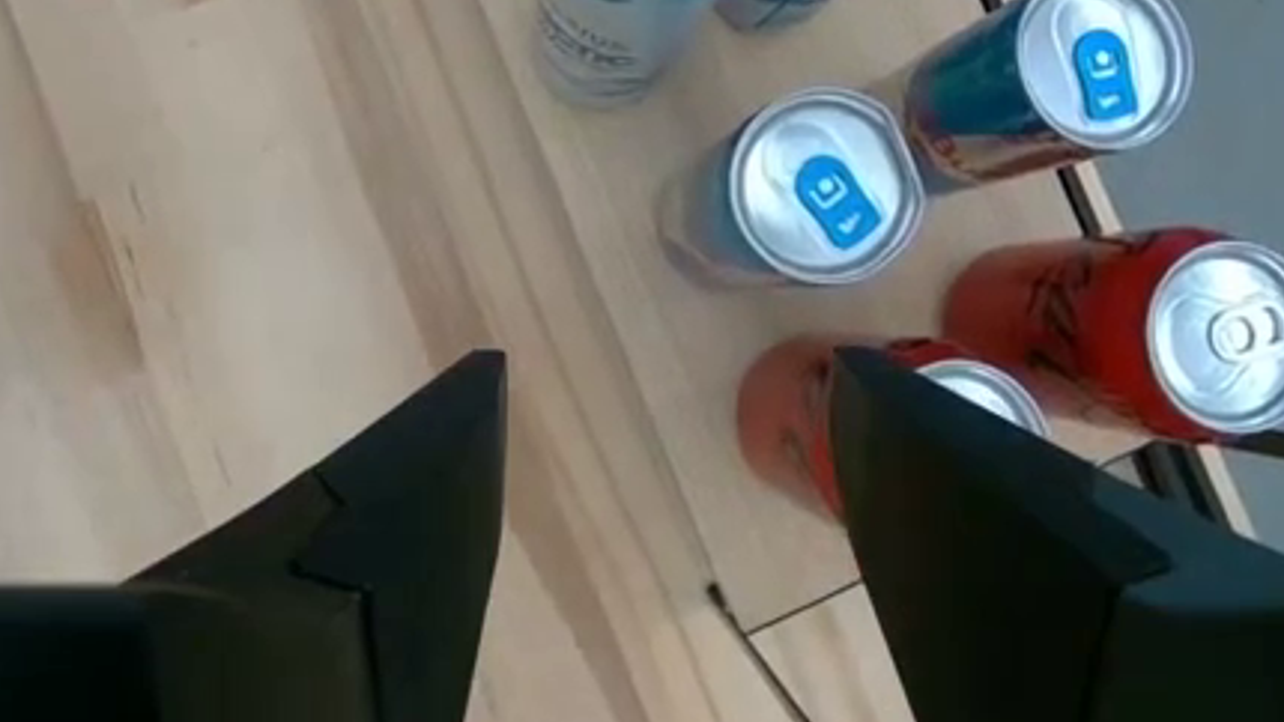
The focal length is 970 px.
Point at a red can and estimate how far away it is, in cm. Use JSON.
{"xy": [1154, 326], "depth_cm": 27.3}
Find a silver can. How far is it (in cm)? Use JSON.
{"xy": [795, 207], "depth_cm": 25.5}
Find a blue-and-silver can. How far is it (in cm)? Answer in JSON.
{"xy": [1055, 82], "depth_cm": 26.7}
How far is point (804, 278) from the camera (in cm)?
25.5
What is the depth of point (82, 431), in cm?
40.1
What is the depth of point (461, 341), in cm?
41.9
